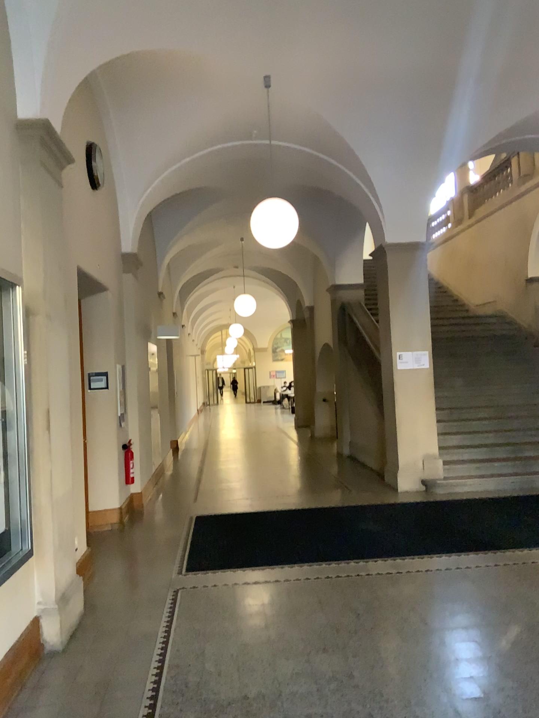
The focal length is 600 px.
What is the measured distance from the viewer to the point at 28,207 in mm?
3693

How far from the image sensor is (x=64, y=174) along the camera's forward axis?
4.18 m

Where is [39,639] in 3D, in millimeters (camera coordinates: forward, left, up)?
(3539, 1354, -1707)

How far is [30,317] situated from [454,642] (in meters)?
3.12

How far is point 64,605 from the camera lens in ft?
12.6

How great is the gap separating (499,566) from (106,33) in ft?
16.4

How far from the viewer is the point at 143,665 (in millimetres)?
3361

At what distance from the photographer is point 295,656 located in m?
3.37

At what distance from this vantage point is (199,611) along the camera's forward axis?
160 inches

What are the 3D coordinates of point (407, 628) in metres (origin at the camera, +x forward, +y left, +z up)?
(3.67, -0.85, -1.70)

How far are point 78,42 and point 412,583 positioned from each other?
4.54m

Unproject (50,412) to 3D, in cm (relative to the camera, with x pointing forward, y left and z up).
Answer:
(373, 136, -38)

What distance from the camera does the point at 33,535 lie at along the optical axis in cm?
330

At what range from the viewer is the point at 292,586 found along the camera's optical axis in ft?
14.7

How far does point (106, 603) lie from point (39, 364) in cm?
190

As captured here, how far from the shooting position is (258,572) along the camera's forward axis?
4.82 meters
